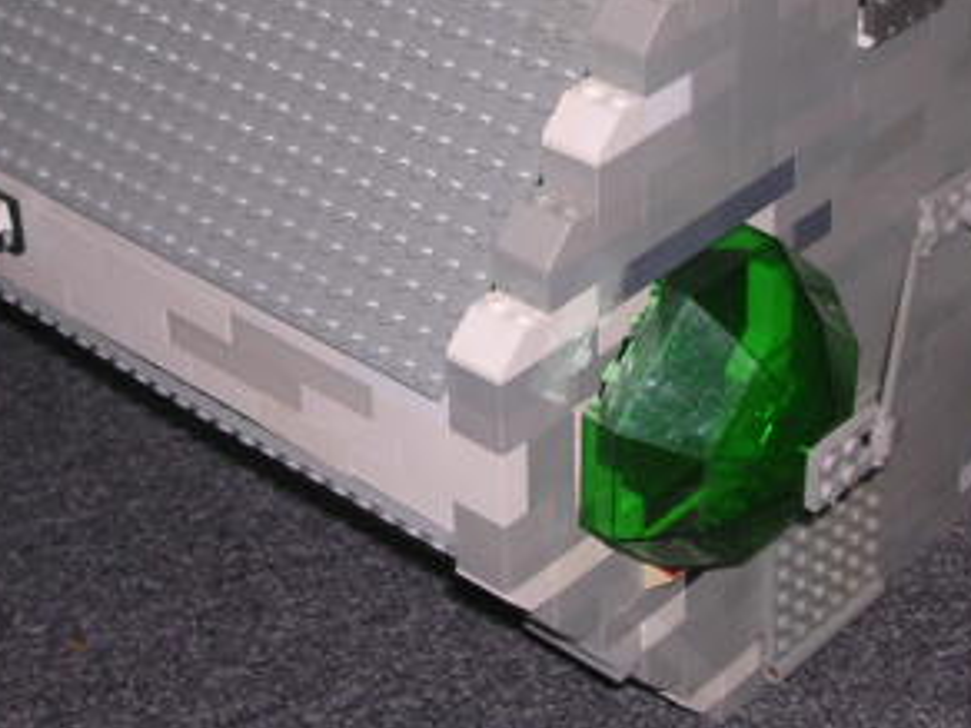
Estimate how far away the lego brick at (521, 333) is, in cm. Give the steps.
Endpoints: (465, 372), (588, 294)
True size ~ 3.1 cm
Apparent size = sqrt((588 - 465)**2 + (372 - 294)**2) = 146 px
Focal length ~ 2330 px
Distance from the camera = focal length * true size / apparent size = 2330 * 3.1 / 146 = 49.5 cm
